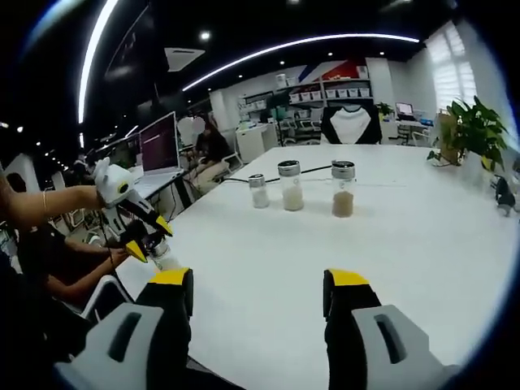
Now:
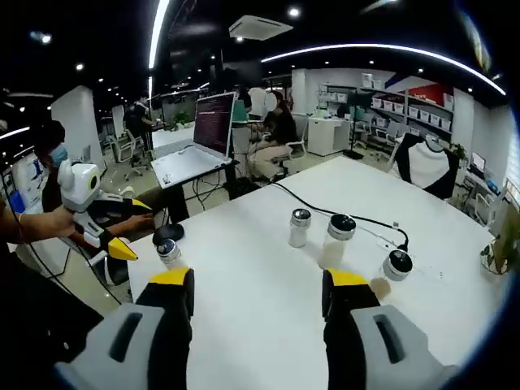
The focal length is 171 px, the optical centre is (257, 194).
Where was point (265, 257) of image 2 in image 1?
[238, 228]
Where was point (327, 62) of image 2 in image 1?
[240, 76]
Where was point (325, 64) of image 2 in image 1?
[239, 78]
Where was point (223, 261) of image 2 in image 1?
[203, 245]
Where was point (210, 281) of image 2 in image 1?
[200, 263]
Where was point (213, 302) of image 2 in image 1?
[210, 277]
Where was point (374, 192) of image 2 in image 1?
[311, 159]
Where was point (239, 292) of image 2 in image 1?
[229, 259]
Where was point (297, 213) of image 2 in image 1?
[250, 181]
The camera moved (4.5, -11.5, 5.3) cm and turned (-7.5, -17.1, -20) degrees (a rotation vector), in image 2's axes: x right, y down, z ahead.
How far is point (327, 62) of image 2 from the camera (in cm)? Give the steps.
Same point in image 1: (240, 76)
Lens distortion: too large to triangulate
Depth ≈ 359.5 cm
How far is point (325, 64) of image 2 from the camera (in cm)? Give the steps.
Same point in image 1: (239, 78)
Lens distortion: too large to triangulate
Depth ≈ 366.0 cm
